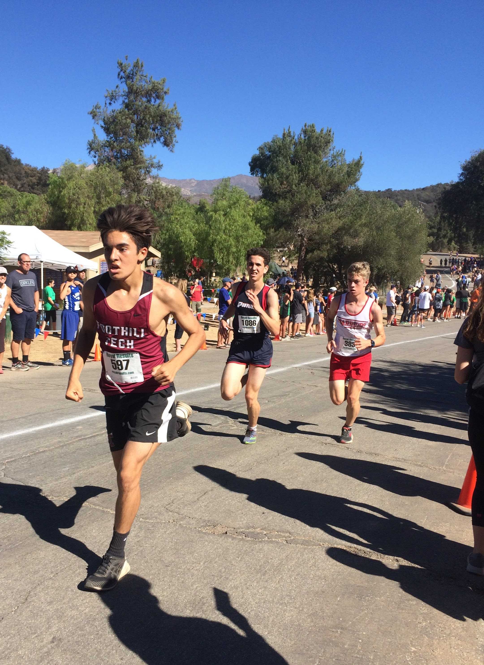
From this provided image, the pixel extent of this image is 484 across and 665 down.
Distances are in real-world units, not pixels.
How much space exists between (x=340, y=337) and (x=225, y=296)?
8.82 metres

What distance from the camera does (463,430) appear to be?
7543 mm

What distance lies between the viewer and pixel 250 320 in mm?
6301

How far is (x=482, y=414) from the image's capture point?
11.0 ft

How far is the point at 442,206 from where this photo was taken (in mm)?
68625

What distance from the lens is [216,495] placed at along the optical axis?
182 inches

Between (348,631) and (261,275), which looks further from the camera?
(261,275)

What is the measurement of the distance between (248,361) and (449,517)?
2621 mm

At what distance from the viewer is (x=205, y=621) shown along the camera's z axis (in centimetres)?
290

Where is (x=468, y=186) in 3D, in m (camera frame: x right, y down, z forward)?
(25.29, -16.24, 65.31)

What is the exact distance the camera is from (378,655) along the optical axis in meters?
2.70

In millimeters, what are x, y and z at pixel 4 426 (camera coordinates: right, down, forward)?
(-2637, 1045, 6500)

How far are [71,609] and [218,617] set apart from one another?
2.43 ft

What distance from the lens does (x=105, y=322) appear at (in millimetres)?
3379

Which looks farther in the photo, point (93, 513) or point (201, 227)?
point (201, 227)

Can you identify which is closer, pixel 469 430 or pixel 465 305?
pixel 469 430

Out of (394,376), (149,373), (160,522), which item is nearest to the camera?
(149,373)

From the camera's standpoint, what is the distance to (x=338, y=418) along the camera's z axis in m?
7.63

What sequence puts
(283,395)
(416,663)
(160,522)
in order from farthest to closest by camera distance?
(283,395) > (160,522) > (416,663)

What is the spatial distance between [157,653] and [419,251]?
46.9 m

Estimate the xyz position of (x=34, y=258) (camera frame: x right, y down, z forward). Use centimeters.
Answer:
(-714, -256, 2020)

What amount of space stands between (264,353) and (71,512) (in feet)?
9.24

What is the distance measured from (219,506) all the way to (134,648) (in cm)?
176
